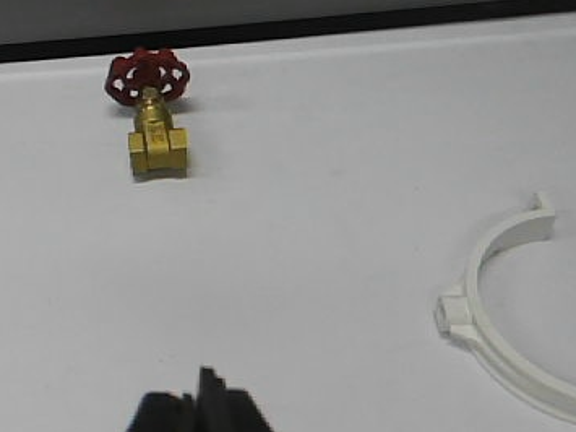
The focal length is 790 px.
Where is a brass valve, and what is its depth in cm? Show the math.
Location: (156, 143)
Edge pixels: (158, 90), (158, 176)
Apparent size = 176 - 90 = 86 px
True size ≈ 5.2 cm
Depth = focal length × true size / apparent size = 790 × 5.2 / 86 = 47.8 cm
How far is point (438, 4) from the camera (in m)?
0.561
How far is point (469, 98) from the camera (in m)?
0.513
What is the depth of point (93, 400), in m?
0.378
